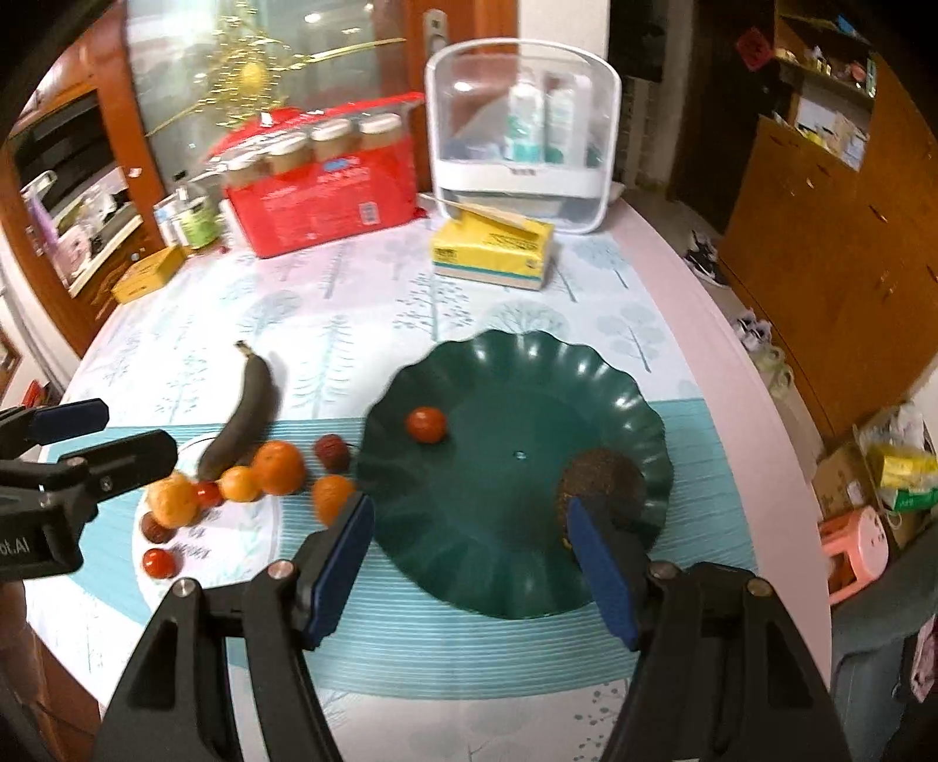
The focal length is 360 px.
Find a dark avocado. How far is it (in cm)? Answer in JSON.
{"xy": [604, 478], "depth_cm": 20.4}
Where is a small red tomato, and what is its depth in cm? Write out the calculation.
Pixel: (427, 425)
Endpoints: (405, 425), (447, 425)
Apparent span = 447 - 405 = 42 px
Physical span ≈ 3.2 cm
Distance = focal length · physical span / apparent span = 360 · 3.2 / 42 = 27.4 cm
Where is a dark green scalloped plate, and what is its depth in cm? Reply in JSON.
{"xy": [516, 516], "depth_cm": 24.6}
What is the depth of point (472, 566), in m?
0.222
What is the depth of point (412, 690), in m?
0.179
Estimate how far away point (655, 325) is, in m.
0.366
